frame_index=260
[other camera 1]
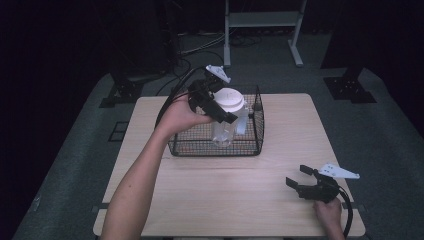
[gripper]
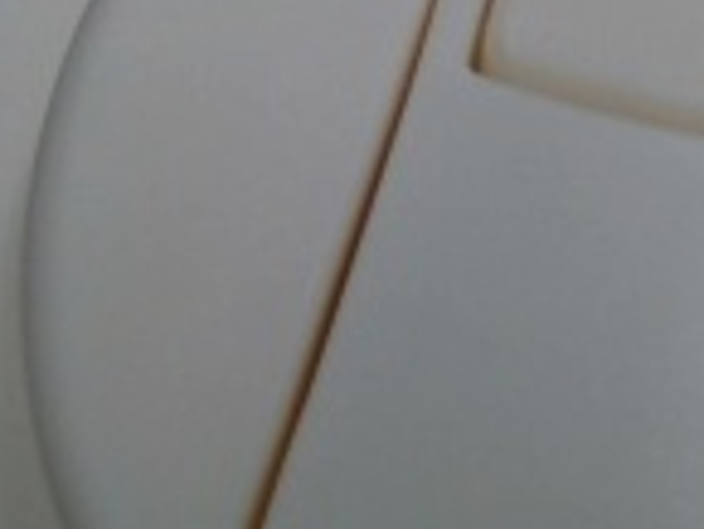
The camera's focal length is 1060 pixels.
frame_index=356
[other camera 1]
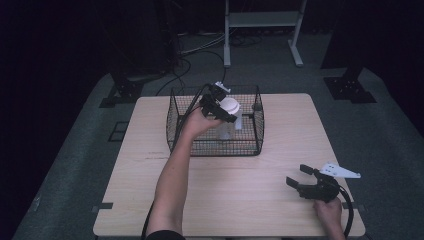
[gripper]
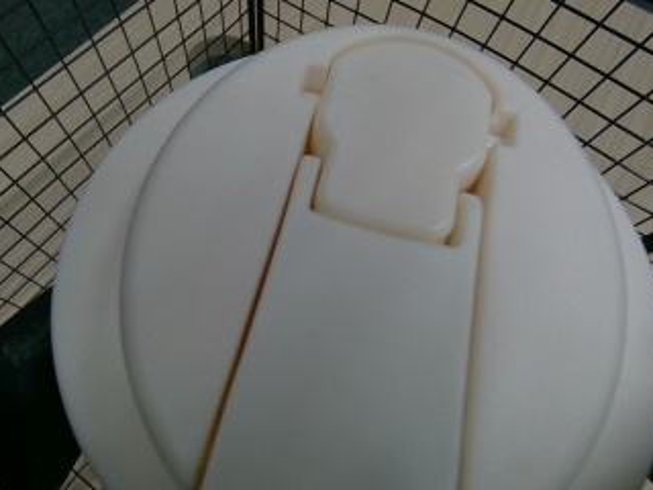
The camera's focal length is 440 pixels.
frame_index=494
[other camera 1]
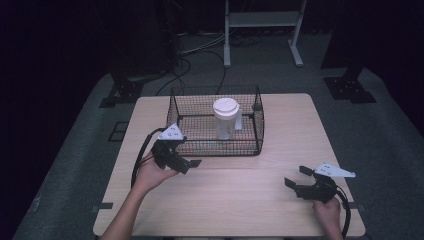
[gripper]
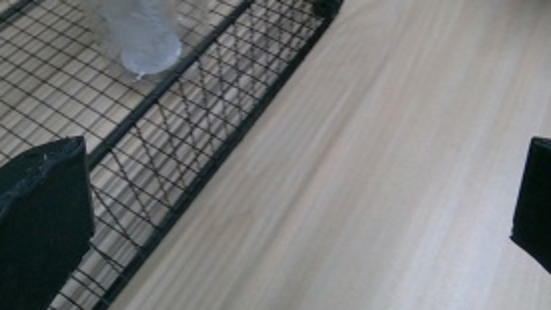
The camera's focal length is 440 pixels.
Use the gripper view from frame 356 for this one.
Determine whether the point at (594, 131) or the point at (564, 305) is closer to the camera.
the point at (564, 305)
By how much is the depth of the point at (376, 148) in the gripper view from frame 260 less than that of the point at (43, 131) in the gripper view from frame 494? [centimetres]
21.1 cm
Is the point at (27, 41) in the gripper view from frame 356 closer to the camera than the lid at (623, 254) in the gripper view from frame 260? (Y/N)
N
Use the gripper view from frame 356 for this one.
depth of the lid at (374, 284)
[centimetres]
about 5.7 cm
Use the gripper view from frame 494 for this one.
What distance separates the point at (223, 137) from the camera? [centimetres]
about 27.7 cm
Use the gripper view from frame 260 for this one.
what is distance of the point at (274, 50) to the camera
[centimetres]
about 6.6 cm
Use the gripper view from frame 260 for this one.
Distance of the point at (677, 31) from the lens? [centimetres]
about 6.3 cm
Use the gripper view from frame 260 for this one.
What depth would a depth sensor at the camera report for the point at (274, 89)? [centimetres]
about 6.5 cm
